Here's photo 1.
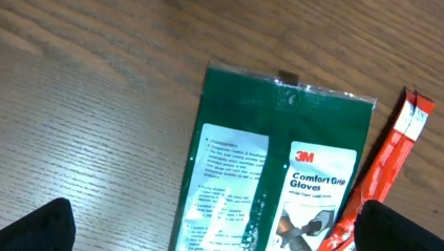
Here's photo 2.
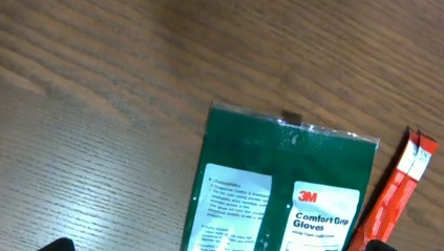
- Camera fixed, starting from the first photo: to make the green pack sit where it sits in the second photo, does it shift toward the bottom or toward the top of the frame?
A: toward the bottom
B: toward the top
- A
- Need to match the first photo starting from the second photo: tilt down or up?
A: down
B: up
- A
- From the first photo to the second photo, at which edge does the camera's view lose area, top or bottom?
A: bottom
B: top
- A
